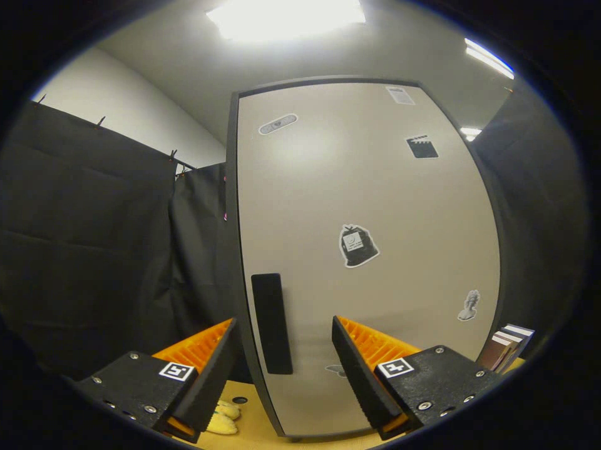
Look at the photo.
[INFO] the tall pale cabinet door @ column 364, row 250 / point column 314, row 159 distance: 5.2 inches
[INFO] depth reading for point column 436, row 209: 8.0 inches
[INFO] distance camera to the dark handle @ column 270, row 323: 7.4 inches
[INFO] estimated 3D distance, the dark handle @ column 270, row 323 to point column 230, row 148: 10.1 inches
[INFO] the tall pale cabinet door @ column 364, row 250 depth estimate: 8.0 inches
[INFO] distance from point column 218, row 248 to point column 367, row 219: 38.2 inches
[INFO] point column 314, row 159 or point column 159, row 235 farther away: point column 159, row 235
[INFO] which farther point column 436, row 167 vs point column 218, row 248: point column 218, row 248
